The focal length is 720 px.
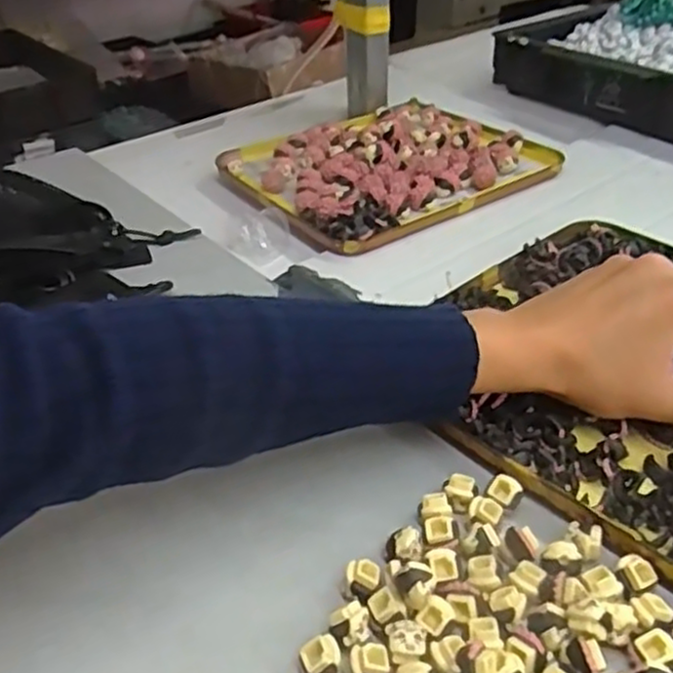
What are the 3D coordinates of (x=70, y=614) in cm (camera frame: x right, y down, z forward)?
(-11.1, 11.6, 30.1)

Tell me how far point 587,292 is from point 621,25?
1.729 feet

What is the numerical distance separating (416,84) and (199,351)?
0.678m

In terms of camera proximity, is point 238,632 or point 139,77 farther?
point 139,77

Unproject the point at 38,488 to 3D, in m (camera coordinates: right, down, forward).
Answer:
(-0.103, 0.053, 0.250)

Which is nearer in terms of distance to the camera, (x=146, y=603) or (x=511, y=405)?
(x=146, y=603)

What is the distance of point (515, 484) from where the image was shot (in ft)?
1.088

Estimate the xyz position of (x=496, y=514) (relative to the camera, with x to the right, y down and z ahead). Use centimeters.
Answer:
(7.2, 8.0, 32.4)

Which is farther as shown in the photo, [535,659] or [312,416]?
[312,416]

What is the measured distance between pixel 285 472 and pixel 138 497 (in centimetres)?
7.2

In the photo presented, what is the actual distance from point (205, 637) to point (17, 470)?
0.343 ft

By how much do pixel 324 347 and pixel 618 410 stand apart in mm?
157

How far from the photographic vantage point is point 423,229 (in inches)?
21.38

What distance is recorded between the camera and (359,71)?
708 mm

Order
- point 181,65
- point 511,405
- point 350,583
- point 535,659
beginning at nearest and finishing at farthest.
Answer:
1. point 535,659
2. point 350,583
3. point 511,405
4. point 181,65

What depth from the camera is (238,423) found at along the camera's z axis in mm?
286

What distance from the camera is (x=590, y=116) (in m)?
0.722

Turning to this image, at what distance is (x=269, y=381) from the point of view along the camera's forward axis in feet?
0.934

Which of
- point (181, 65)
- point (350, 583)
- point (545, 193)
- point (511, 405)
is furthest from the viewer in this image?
point (181, 65)

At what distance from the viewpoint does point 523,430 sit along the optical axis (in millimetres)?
360

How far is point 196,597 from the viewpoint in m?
0.305

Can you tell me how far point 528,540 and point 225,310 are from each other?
0.530 feet

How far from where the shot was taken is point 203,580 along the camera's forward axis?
312 millimetres
